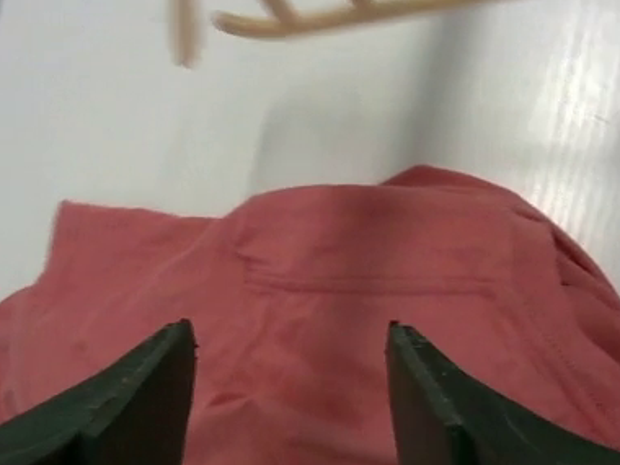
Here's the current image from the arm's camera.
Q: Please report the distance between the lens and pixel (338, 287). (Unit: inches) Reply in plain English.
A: Looking through the camera, pixel (338, 287) is about 11.6 in away.
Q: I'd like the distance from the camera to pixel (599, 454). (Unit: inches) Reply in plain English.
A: Pixel (599, 454) is at a depth of 2.8 in.
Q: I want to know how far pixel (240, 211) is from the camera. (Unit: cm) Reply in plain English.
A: The camera is separated from pixel (240, 211) by 35.3 cm.
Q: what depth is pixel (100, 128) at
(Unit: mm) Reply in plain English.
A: The camera is separated from pixel (100, 128) by 429 mm.
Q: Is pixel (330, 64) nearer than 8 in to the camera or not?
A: No.
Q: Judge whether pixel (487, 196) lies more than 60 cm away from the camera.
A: No.
